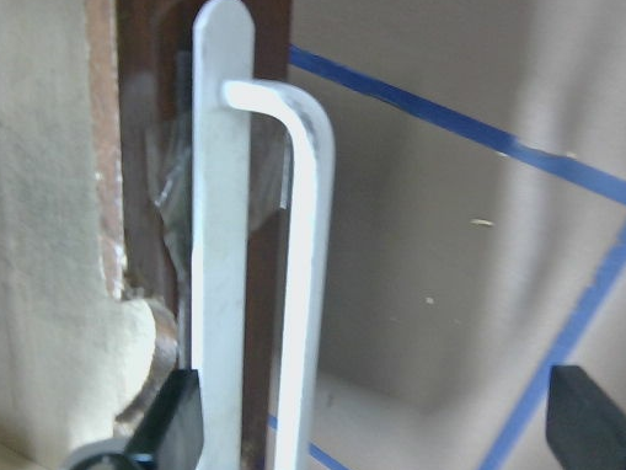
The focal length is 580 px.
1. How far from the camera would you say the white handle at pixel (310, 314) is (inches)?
6.5 inches, roughly.
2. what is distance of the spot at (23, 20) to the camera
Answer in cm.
24.9 centimeters or so.
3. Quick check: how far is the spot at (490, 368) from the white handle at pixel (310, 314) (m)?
0.169 meters or so.
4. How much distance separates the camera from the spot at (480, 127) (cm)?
It's roughly 26.9 centimeters from the lens.
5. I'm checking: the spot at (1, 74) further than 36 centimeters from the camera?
no
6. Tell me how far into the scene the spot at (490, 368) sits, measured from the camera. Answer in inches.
Its depth is about 11.8 inches.
